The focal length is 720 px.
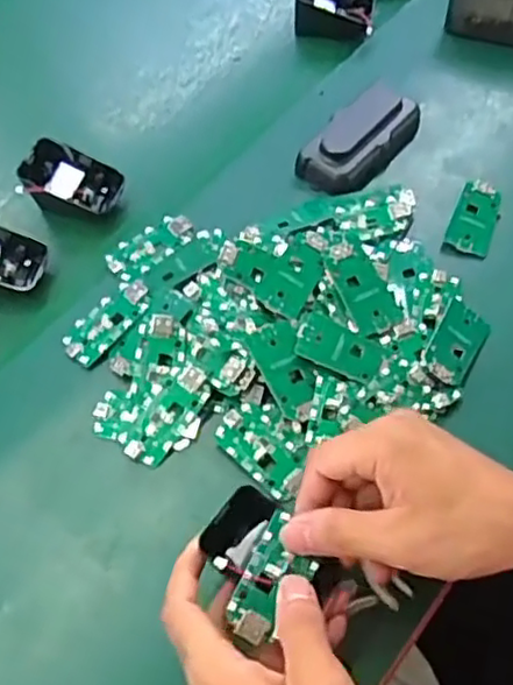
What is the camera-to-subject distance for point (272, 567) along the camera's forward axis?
349 millimetres

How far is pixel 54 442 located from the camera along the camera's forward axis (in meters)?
0.44

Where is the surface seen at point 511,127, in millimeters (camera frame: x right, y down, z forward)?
(209, -175, 586)

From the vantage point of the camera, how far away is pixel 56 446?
442 mm

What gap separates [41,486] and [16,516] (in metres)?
0.02

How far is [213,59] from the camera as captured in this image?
0.64 m

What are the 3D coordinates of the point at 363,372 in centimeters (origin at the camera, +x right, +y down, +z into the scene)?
(6.6, 1.9, 44.1)

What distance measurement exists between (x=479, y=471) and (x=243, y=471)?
14.9 cm

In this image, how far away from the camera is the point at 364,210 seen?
0.51m

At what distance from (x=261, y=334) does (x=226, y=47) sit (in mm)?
327

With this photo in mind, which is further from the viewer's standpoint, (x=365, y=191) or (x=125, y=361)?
(x=365, y=191)

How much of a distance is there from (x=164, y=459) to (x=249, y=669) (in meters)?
0.15

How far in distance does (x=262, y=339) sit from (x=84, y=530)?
0.15 m

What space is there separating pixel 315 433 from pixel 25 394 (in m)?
0.19

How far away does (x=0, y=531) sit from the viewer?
418 mm

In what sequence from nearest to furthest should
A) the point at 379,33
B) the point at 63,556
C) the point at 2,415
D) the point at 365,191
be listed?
the point at 63,556 → the point at 2,415 → the point at 365,191 → the point at 379,33

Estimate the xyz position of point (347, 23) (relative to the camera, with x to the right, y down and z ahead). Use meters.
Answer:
(0.077, -0.267, 0.613)

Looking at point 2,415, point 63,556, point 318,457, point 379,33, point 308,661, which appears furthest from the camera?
point 379,33

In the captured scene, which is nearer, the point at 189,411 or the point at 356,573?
the point at 356,573

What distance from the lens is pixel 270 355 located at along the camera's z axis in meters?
0.44

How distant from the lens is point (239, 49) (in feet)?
2.12

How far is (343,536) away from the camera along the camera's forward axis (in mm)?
337

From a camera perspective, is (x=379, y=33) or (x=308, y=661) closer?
(x=308, y=661)
